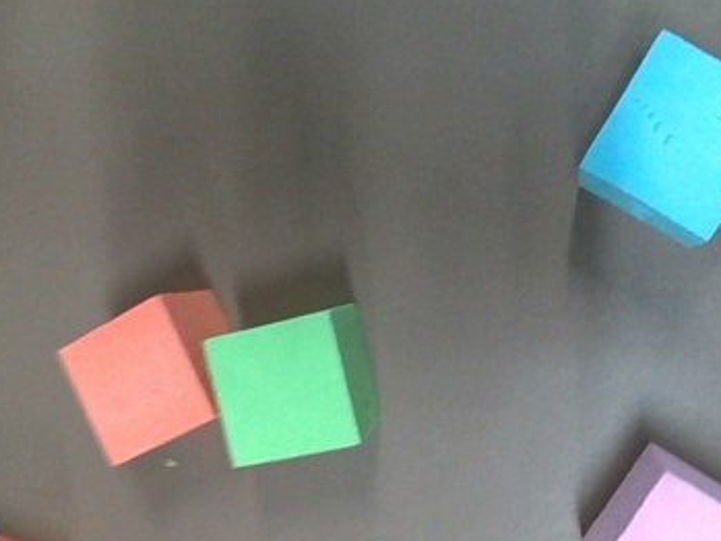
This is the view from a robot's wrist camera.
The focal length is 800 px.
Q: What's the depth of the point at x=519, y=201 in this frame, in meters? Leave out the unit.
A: 0.381
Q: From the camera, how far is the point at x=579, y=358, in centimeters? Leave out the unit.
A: 37.2
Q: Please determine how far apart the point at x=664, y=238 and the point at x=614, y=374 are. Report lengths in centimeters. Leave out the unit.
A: 6.7
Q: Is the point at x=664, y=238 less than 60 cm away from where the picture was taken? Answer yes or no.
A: yes
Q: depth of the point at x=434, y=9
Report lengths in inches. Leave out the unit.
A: 15.5
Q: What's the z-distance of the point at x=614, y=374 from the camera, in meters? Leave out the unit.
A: 0.368
